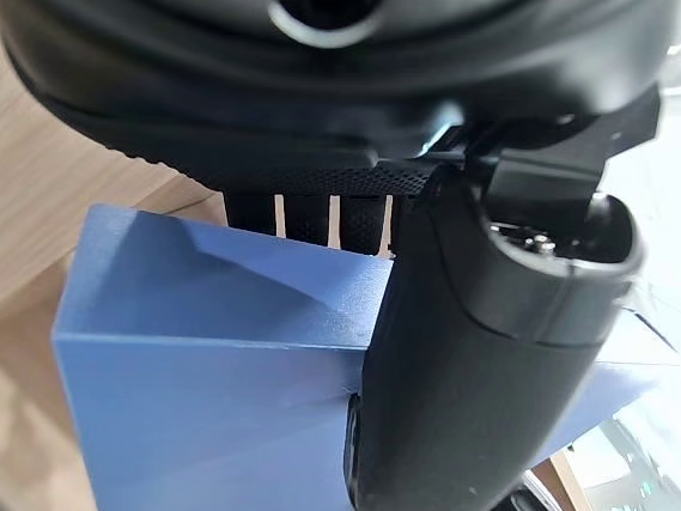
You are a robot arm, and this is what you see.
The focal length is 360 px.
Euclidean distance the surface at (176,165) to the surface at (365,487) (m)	0.08
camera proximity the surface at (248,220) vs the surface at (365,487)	surface at (365,487)
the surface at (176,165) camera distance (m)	0.07
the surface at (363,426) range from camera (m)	0.08
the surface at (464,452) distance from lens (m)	0.07
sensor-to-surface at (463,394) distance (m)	0.06
